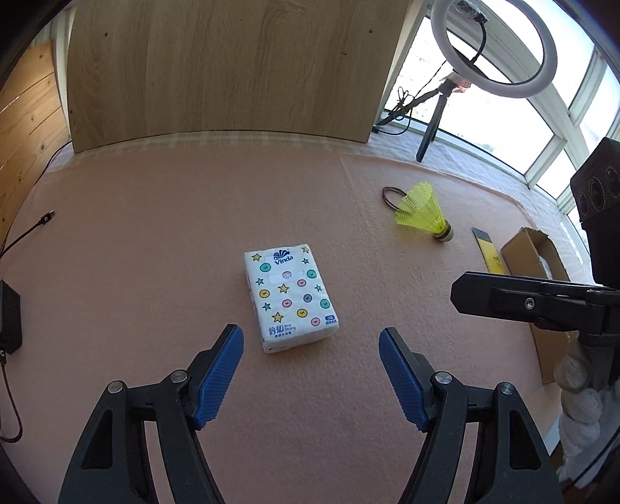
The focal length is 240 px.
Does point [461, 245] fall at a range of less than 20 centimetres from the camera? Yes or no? No
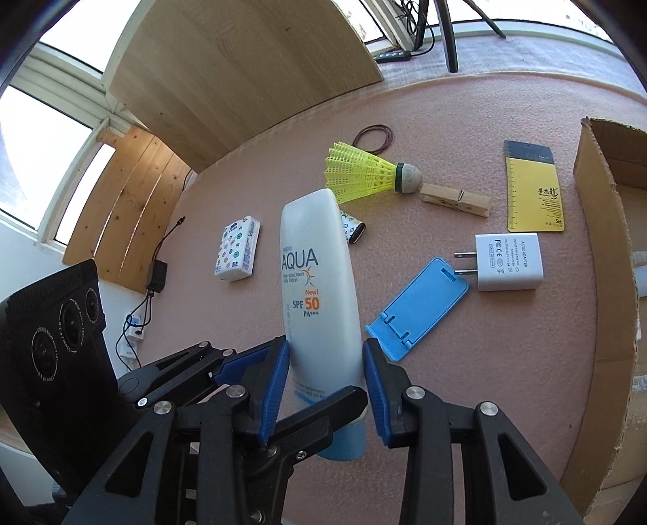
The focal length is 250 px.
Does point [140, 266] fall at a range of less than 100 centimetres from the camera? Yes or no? Yes
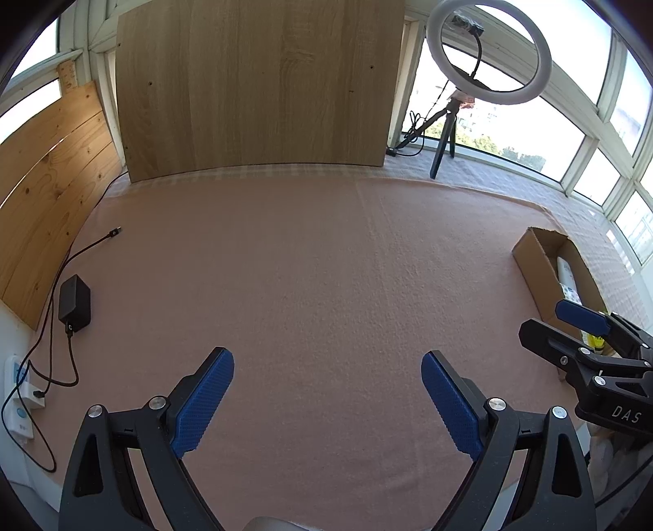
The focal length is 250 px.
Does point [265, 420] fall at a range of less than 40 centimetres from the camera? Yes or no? Yes
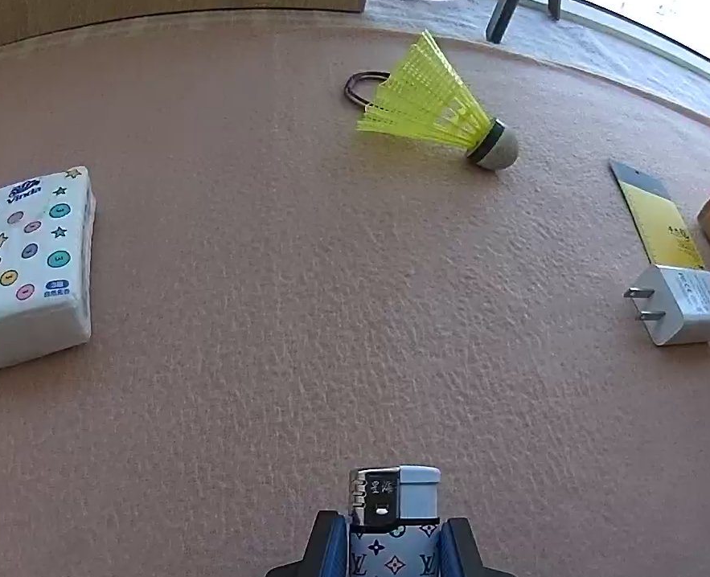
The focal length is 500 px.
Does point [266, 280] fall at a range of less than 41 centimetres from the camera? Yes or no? Yes
